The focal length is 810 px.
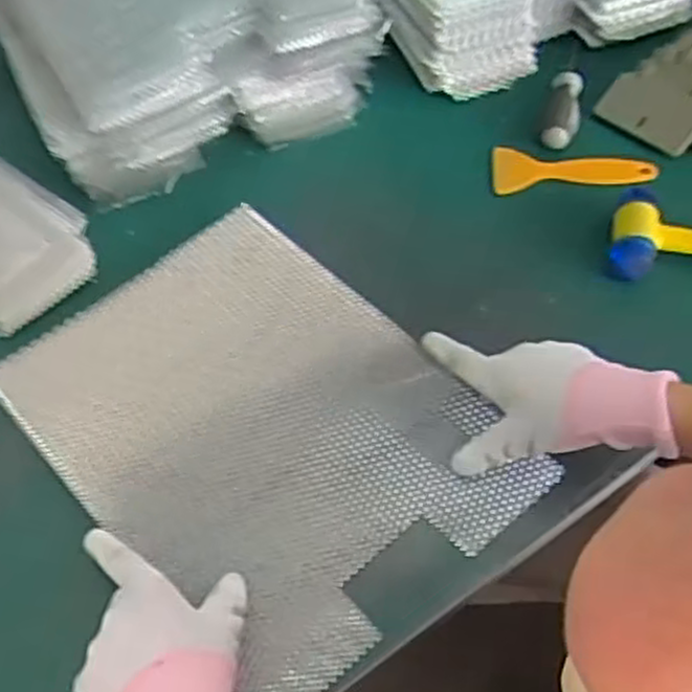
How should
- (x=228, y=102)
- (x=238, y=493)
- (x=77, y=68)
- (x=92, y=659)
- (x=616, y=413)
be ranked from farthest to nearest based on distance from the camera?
(x=228, y=102) > (x=77, y=68) > (x=238, y=493) > (x=616, y=413) > (x=92, y=659)

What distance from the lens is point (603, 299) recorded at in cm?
63.3

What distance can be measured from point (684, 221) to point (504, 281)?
0.137 meters

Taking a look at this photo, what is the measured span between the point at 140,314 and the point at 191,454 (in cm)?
13.4

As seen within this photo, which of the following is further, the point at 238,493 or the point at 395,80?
the point at 395,80

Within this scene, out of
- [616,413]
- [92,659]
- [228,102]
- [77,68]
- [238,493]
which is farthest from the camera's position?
[228,102]

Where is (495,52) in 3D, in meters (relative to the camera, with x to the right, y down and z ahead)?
(0.131, -0.259, 0.761)

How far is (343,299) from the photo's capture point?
0.611 m

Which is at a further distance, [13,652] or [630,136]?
[630,136]

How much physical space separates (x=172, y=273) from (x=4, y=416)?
0.553 feet

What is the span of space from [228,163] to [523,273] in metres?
0.274

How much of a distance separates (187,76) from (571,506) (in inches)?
17.06

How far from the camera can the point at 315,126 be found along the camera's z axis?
0.748 m

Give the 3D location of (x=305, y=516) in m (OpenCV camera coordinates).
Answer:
(-0.027, 0.111, 0.517)

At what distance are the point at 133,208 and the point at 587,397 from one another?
16.26 inches

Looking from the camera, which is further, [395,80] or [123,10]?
[395,80]

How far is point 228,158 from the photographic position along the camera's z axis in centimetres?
72.8

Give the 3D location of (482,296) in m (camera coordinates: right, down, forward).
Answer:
(0.105, -0.037, 0.647)

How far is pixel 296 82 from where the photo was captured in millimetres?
719

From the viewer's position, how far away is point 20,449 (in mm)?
555

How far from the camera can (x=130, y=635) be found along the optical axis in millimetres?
410

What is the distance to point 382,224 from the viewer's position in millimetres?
684

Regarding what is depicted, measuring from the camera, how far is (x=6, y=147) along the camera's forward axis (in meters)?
0.777
